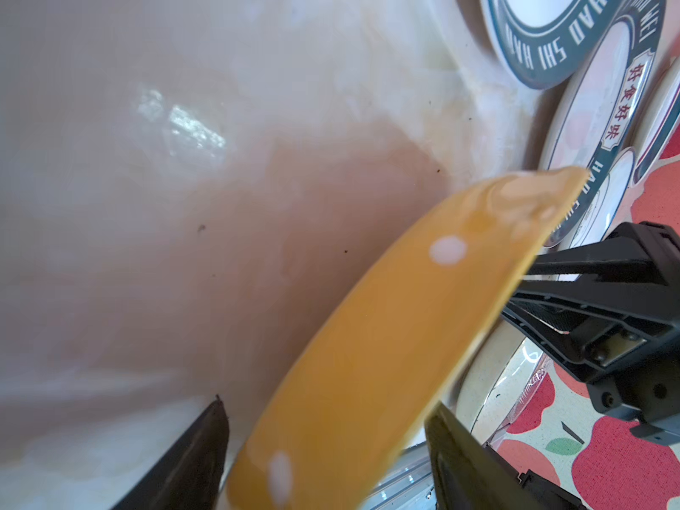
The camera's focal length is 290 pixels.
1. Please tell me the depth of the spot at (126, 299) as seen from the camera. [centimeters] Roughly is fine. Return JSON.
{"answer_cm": 8}
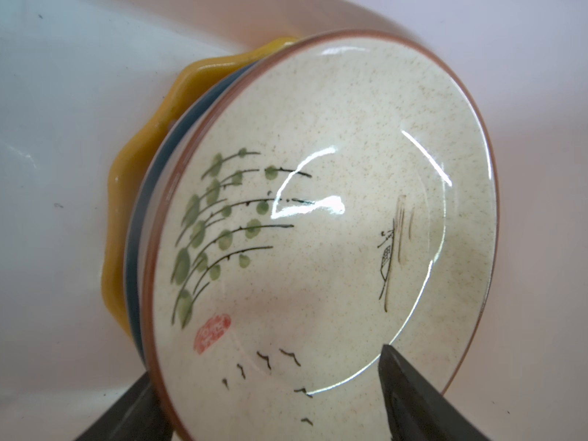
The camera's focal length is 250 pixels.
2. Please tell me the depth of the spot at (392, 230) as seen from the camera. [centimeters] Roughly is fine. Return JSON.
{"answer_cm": 14}
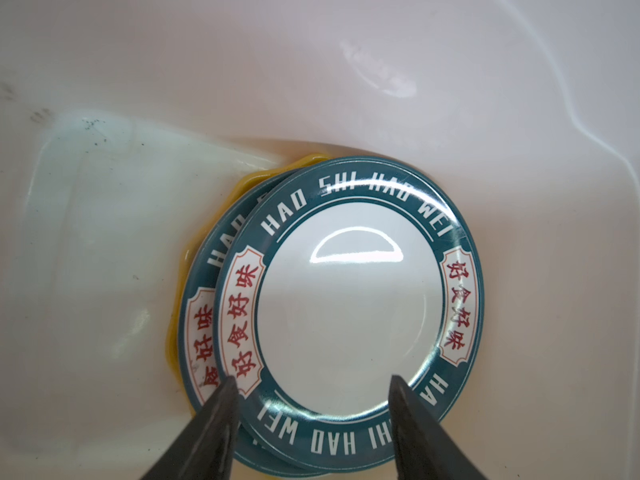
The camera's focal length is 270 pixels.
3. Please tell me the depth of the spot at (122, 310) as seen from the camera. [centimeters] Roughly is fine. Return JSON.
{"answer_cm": 16}
